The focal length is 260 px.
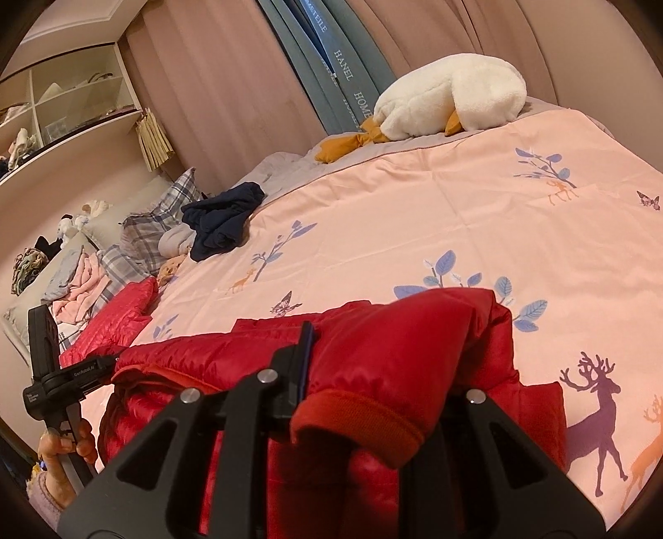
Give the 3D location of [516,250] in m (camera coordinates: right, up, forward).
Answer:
(0.207, 0.015, 0.233)

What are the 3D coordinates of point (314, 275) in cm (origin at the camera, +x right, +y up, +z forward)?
(-2.7, -1.8, 39.9)

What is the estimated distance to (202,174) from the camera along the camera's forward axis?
150.1cm

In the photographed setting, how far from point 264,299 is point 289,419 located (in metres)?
0.358

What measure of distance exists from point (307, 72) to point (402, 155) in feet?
2.961

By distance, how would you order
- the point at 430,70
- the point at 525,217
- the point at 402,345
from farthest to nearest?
the point at 430,70 > the point at 525,217 > the point at 402,345

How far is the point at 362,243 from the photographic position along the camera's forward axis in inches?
16.25

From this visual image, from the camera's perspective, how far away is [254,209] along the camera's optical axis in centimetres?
76.7

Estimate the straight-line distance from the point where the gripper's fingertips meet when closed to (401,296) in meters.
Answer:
0.164

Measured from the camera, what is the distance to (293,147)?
4.379ft

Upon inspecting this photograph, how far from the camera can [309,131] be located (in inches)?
49.02

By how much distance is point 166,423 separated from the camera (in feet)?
0.179

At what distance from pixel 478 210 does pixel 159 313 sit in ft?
2.640

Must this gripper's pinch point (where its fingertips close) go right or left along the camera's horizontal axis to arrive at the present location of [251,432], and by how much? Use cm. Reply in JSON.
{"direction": "left", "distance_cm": 2.3}

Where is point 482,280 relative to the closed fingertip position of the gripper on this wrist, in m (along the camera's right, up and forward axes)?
(0.154, 0.019, 0.101)

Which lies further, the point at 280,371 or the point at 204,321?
the point at 204,321

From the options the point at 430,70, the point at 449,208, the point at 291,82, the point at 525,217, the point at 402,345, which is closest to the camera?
the point at 402,345

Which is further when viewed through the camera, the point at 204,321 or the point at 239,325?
the point at 204,321

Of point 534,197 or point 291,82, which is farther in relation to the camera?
point 291,82

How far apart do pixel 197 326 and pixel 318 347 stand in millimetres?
441

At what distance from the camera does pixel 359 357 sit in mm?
72

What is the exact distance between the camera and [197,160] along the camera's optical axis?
1447 millimetres

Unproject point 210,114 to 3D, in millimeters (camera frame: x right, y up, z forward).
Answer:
(-751, 925, 1252)

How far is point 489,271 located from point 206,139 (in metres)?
1.692

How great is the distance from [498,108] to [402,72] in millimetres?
731

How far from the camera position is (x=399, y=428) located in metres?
0.055

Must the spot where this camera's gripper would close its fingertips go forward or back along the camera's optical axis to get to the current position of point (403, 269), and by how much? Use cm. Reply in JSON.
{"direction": "forward", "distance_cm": 18.1}
